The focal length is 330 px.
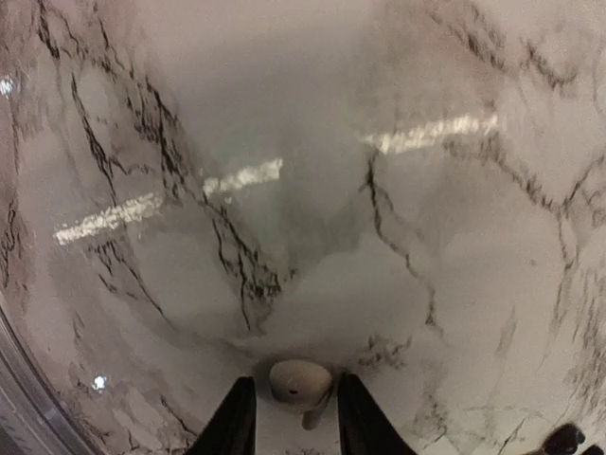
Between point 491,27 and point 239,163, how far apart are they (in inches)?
2.90

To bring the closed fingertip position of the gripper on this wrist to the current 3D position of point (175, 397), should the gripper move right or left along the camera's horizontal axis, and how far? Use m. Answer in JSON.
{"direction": "left", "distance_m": 0.044}

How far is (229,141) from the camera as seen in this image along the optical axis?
2.97 inches

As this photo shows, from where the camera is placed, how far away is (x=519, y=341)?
0.280 ft

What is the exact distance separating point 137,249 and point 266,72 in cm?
5.9

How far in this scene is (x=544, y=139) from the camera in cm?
6.8

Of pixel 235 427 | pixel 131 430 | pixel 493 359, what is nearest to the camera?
pixel 235 427

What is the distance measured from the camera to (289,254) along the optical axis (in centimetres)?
8.2

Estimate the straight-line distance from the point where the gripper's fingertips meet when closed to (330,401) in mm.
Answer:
12

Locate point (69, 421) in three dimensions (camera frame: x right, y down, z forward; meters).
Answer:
(-0.117, 0.102, 0.120)

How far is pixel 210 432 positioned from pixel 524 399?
11.4 centimetres

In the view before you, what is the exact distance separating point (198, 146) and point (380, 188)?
0.148 feet

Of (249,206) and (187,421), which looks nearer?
(249,206)

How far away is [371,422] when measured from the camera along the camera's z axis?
6.6cm

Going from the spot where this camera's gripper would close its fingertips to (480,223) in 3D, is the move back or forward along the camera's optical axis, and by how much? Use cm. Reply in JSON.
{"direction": "back", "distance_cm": 1.8}

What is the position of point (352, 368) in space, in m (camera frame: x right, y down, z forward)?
(0.017, 0.043, 0.091)

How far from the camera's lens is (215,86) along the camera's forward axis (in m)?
0.072

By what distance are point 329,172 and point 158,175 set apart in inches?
1.72

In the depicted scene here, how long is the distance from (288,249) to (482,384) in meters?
0.083

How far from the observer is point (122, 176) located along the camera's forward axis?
8.0 cm

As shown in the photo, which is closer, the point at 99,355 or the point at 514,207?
the point at 514,207

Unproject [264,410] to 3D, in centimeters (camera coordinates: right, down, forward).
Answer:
(-1.0, 6.3, 9.9)

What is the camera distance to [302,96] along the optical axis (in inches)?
2.81

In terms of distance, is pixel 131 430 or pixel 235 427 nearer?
pixel 235 427

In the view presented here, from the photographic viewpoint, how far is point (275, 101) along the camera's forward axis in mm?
72

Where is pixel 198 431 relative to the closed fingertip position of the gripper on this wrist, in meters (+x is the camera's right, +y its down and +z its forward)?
(-0.039, 0.029, 0.013)

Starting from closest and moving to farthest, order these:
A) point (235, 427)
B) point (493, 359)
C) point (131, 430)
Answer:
1. point (235, 427)
2. point (493, 359)
3. point (131, 430)
